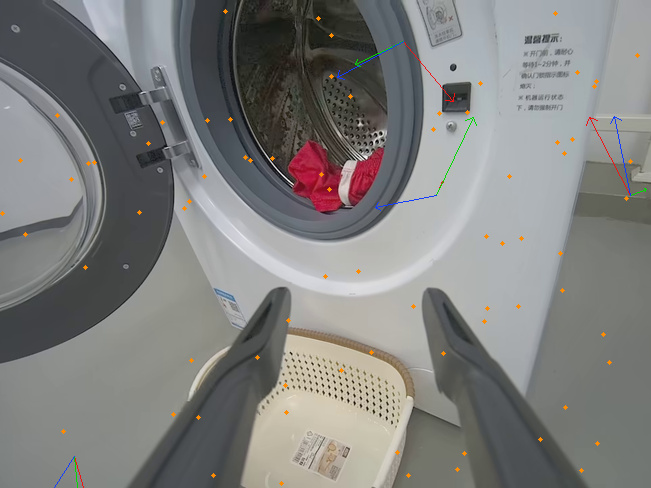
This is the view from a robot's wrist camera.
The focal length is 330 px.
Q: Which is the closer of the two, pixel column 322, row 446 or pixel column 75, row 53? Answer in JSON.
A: {"result": "pixel column 75, row 53"}
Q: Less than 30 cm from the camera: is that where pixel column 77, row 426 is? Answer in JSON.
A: {"result": false}
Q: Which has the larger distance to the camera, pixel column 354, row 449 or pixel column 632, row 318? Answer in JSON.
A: {"result": "pixel column 632, row 318"}
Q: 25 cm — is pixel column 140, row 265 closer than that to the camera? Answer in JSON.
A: {"result": false}
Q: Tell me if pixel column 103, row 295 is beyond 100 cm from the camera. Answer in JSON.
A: {"result": false}
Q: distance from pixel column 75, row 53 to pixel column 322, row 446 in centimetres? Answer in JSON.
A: {"result_cm": 61.0}
